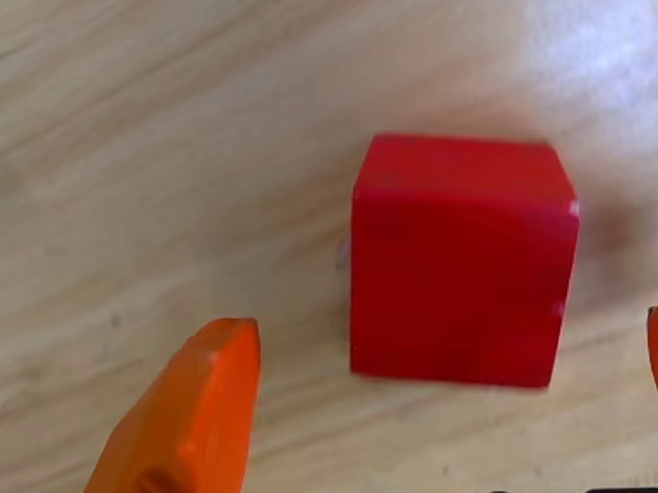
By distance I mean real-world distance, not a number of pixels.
How long would a straight line from pixel (422,343) to pixel (4,69) be? A rough figure will do. Answer in a sentence.
From pixel (422,343) to pixel (4,69) it is 4in.
I want to know how far pixel (232,343) is from the camera. A rough figure will do. Answer in a sentence.
The depth at pixel (232,343) is 5in.
Quick one: depth of the red cube seen at (460,259)? A rough figure will do. Answer in a sentence.
From the look of it, the red cube seen at (460,259) is 5in from the camera.
Tell me how far into the scene pixel (422,343) sits, measured from the camera. A rough figure will do. Answer in a sentence.
Relative to the camera, pixel (422,343) sits at a depth of 5in.
